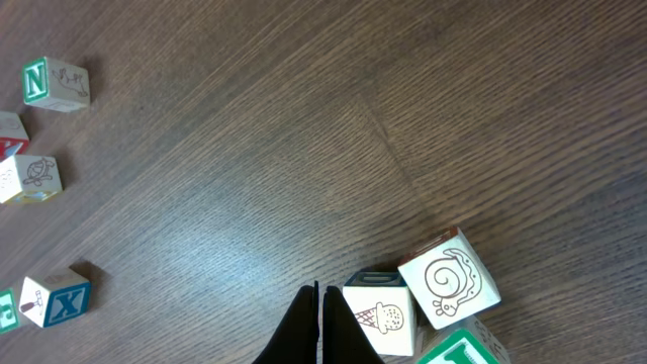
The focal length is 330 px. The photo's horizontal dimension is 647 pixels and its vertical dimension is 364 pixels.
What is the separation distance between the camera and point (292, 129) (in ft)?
0.64

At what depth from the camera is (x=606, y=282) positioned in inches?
5.51

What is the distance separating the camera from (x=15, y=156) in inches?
9.76

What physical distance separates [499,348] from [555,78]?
125 mm

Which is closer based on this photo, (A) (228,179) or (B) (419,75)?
(B) (419,75)

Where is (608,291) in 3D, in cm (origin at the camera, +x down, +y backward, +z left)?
(4.8, -14.0, -12.4)

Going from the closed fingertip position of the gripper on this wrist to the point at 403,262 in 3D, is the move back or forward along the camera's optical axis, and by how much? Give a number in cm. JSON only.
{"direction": "forward", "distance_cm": 5.1}

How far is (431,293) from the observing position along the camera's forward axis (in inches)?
5.40

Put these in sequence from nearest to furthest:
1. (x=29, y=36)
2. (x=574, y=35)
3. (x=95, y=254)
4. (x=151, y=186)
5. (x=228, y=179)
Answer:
(x=574, y=35), (x=228, y=179), (x=151, y=186), (x=95, y=254), (x=29, y=36)

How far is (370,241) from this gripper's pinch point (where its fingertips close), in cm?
8.7

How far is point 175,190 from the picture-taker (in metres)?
0.23

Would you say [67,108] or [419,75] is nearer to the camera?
[419,75]

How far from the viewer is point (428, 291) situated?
13.8 cm

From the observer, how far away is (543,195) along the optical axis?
0.15m

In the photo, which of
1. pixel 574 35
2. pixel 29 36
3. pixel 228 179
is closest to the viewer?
pixel 574 35

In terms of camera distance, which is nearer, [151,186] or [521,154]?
[521,154]

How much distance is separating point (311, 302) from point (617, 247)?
142mm

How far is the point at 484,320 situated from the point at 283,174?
130 millimetres

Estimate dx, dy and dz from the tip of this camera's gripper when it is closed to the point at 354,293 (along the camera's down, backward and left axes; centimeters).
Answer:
(1.6, -5.4, -1.6)

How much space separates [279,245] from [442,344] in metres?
0.10

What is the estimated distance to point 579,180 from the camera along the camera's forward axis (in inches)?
5.65

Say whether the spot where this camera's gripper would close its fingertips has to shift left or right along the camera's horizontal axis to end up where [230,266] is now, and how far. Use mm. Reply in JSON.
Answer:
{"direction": "left", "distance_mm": 57}

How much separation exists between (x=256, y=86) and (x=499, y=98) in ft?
0.45

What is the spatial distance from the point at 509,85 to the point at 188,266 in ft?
0.71

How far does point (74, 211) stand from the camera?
0.869 ft

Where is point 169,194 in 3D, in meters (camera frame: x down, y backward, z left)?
(0.009, -0.228, 0.106)

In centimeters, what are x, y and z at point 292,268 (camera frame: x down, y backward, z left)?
(5.1, -19.3, 1.6)
